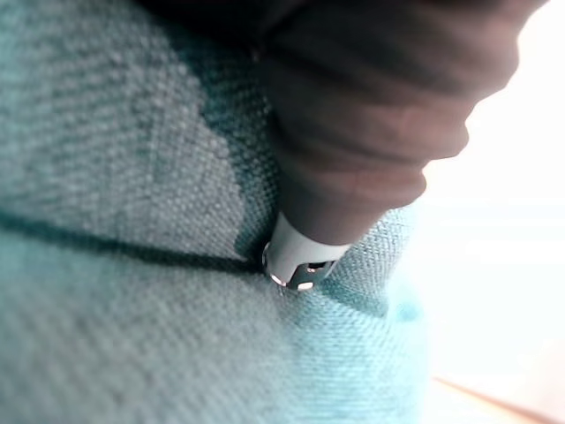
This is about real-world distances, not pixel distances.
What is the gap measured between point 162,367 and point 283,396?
3.8 cm

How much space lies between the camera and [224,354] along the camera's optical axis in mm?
75

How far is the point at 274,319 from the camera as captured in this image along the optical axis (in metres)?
0.092

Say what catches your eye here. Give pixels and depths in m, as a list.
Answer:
- blue woven cloth [133,336]: 0.063 m

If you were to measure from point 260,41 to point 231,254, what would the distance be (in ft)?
0.199

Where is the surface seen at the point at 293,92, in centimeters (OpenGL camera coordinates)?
(0.1, 2.9, -6.1)

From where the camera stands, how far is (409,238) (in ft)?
0.305

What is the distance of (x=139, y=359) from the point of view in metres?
0.062

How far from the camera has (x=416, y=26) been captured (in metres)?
0.046

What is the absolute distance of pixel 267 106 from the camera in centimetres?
7.5

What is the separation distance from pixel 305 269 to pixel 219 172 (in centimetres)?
4.3

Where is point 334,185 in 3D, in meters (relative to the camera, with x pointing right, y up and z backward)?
(0.011, 0.009, -0.067)

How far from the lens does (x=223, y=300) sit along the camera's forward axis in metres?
0.083

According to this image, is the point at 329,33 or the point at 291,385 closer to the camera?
the point at 329,33

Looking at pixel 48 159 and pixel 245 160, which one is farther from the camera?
pixel 245 160

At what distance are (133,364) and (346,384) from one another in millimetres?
65

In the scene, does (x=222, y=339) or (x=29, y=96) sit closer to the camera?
(x=29, y=96)

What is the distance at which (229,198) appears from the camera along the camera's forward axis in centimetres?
8.0
